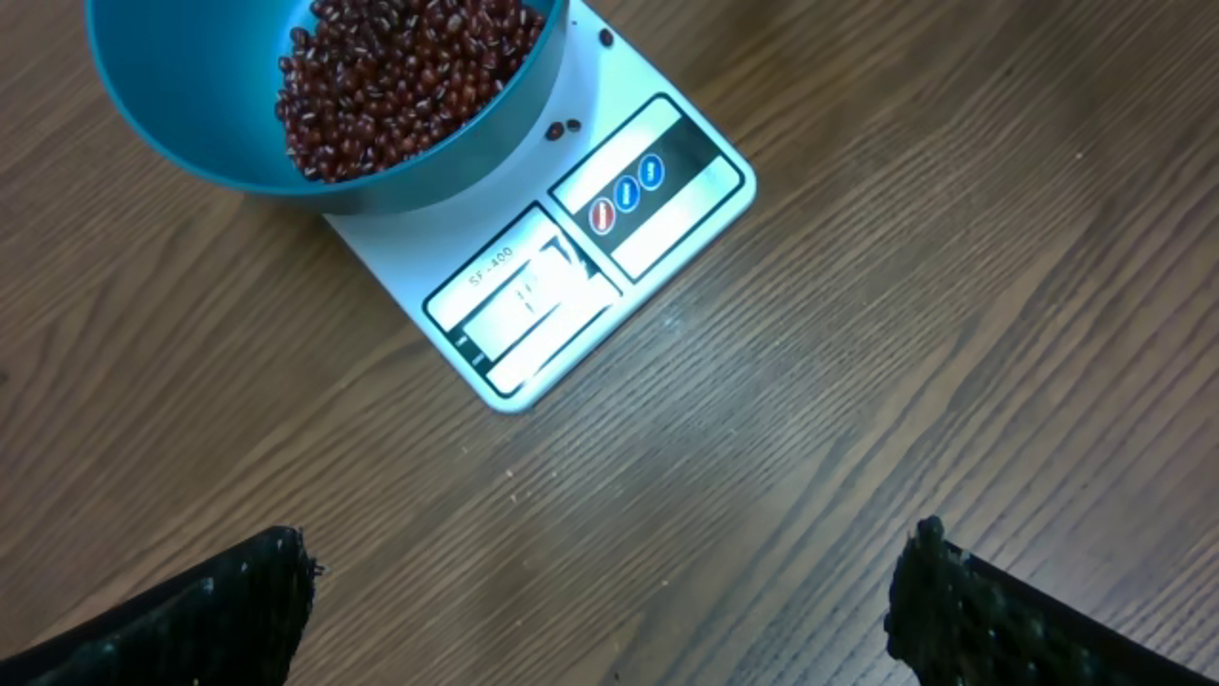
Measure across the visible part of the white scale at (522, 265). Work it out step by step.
True span ≈ 15.1 cm
Edge pixels: (415, 323), (677, 92)
Span in the image = √((677 - 415)² + (323 - 92)²) = 349 px
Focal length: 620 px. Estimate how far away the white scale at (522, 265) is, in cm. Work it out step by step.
Depth = focal length · true span / span in the image = 620 · 15.1 / 349 = 26.8 cm
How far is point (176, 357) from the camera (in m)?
0.292
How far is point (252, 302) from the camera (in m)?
0.293
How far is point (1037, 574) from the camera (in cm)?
24.4
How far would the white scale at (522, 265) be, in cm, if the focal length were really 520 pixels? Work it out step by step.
Depth = focal length · true span / span in the image = 520 · 15.1 / 349 = 22.5 cm
